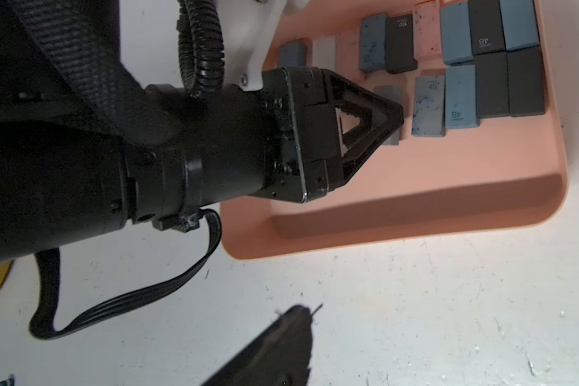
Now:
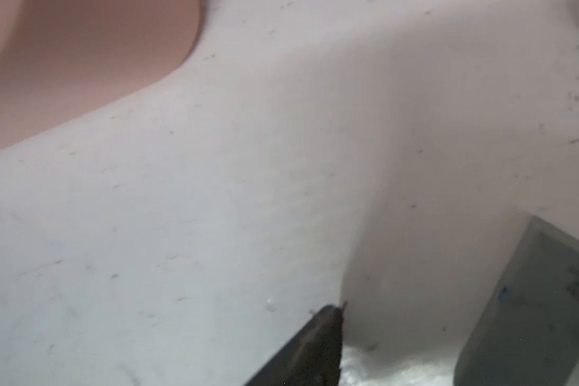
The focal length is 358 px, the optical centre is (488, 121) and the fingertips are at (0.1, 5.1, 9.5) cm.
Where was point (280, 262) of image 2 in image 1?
[570, 298]
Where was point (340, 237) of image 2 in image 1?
out of view
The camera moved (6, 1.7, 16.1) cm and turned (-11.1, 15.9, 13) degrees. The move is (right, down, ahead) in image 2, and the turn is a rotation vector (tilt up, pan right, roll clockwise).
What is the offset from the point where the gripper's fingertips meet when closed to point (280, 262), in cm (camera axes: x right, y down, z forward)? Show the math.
In image 1: (570, 298)
Lens distortion: small
Without the rotation = (570, 298) rotated by (11.1, -15.9, -13) degrees = (494, 205)
Shift in x = 494 − 280 = 214 px
Pixels from centre = 494 − 488 = 6 px
Depth = (focal length × move right − pixels from centre × move ahead) ÷ shift = (358 × 6 − 6 × 16.1) ÷ 214 = (2148 − 96.6) ÷ 214 = 2051.4 ÷ 214 = 9.6 cm
Right of the camera ≈ -5.6 cm
Down from the camera ≈ 3.5 cm
From the fingertips = (right, down, depth) − fingertips = (-5.6, 3.5, 9.6) − (0.1, 5.1, 9.5) = (-5.7, -1.6, 0.1) cm
Between the fingers? no
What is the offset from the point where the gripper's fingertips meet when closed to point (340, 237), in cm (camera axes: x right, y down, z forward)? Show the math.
In image 1: out of view, so can't triangulate
Depth ≈ 9.8 cm
Right of the camera ≈ -4.1 cm
Down from the camera ≈ 3.0 cm
From the fingertips = (right, down, depth) − fingertips = (-4.1, 3.0, 9.8) − (0.1, 5.1, 9.5) = (-4.2, -2.1, 0.3) cm
Between the fingers? maybe
